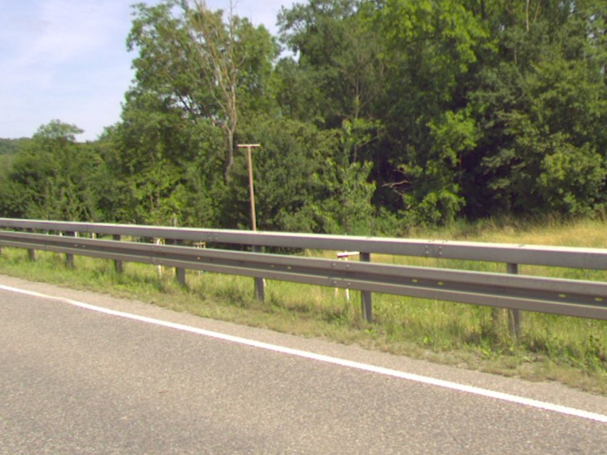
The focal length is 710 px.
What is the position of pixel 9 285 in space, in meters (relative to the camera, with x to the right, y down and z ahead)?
(-4.89, 0.92, 12.71)

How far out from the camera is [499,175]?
3973 centimetres

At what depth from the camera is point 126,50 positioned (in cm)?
5042

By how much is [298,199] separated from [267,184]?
2.14m

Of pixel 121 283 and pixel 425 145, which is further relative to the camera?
pixel 425 145

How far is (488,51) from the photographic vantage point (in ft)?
138

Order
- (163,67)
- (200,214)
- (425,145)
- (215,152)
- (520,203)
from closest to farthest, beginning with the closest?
(520,203) → (425,145) → (200,214) → (215,152) → (163,67)

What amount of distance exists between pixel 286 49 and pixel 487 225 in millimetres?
29701

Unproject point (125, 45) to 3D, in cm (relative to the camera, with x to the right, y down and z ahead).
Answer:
(-1224, -1236, 5047)

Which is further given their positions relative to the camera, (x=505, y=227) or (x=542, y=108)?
(x=505, y=227)

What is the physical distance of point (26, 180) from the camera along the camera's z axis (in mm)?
80308

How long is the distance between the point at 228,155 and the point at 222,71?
573 cm

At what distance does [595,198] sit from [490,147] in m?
9.27

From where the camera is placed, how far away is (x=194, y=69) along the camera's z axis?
1948 inches

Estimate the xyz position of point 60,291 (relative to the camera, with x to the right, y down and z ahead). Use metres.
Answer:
(-3.77, 0.95, 11.77)

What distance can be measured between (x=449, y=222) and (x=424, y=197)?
2.31m

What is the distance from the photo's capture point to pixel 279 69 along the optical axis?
65944 mm

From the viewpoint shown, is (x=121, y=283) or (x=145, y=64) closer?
(x=121, y=283)

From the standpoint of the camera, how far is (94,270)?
44.5 ft

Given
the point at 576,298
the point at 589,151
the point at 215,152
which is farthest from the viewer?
the point at 215,152

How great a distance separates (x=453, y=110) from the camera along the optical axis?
4309 cm

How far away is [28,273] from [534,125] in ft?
79.2

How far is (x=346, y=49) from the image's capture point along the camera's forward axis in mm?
57344
